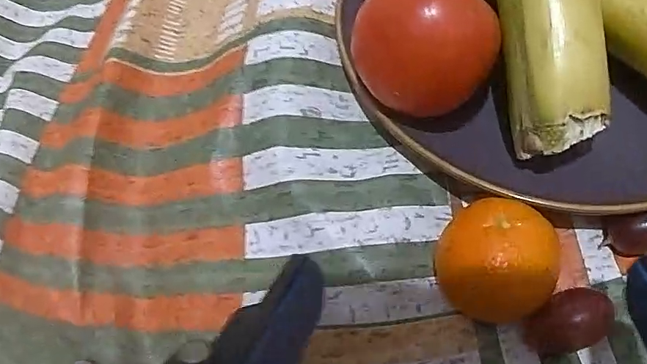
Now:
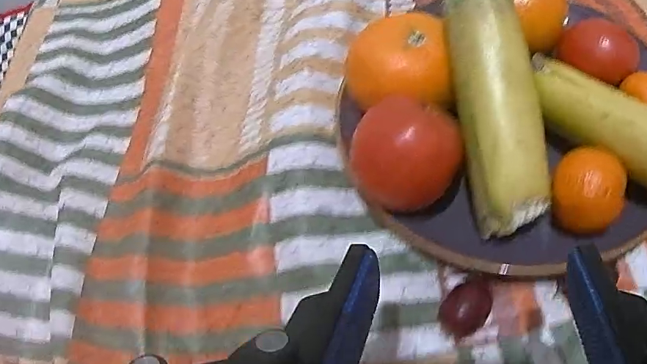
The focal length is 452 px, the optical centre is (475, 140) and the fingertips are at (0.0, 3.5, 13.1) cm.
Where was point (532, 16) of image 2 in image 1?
out of view
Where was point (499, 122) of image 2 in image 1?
[554, 8]
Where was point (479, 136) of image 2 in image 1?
[525, 23]
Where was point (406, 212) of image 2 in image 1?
[419, 117]
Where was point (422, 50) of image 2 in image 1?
out of view
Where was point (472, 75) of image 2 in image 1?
out of view
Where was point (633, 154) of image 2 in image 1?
out of view
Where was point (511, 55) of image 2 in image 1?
out of view
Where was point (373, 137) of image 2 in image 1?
[387, 12]
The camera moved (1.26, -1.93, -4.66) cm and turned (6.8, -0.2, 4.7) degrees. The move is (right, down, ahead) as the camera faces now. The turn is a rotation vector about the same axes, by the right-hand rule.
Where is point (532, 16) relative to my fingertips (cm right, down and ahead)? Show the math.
Match in image 1: out of view, so can't triangulate
Estimated depth ≈ 23.5 cm
Right of the camera ≈ 3.0 cm
Down from the camera ≈ -6.6 cm
From the fingertips = (right, down, depth) - fingertips = (3.0, -6.6, 23.5) - (0.0, 3.5, 13.1) = (3.0, -10.1, 10.4) cm
Between the fingers? no
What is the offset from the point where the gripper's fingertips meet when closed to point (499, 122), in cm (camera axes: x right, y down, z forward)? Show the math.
Match in image 1: (554, 8)
Lens distortion: small
With the camera's turn undone = (554, 8) rotated by (-6.8, 0.2, -4.7) degrees = (545, 59)
Parallax in y = 59 - 122 = -63 px
Pixels from centre = 59 - 140 = -81 px
Depth = (focal length * move down - pixels from centre * move ahead) / parallax = (452 * (-1.93) - (-81) * (-4.66)) / (-63) = (-872.36 - 377.46) / (-63) = -1249.82 / (-63) = 19.8 cm
Right of the camera = (x - centre x) * depth / focal length = (499 - 475) * 19.8 / 452 = 1.1 cm
Down from the camera = (y - centre y) * depth / focal length = (122 - 140) * 19.8 / 452 = -0.8 cm
From the fingertips = (right, down, depth) - fingertips = (1.1, -0.8, 19.8) - (0.0, 3.5, 13.1) = (1.1, -4.3, 6.7) cm
Between the fingers? no
